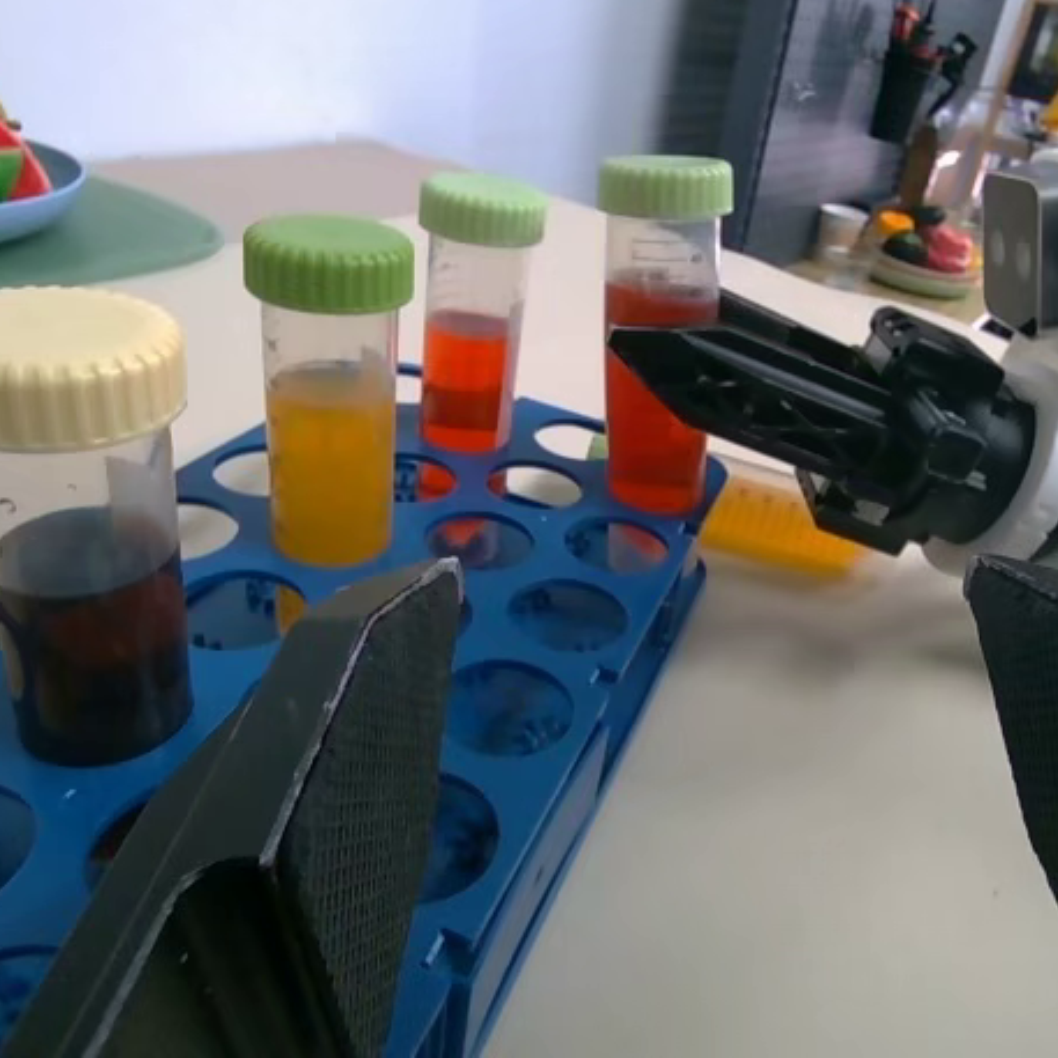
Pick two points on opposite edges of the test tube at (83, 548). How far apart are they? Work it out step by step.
Actual size ≈ 7.7 cm
Edge pixels: (31, 287), (125, 757)
Size in pixels = √((125 - 31)² + (757 - 287)²) = 479 px
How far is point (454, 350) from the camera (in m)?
0.260
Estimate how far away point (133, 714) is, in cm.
14.9
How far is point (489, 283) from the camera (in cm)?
25.2
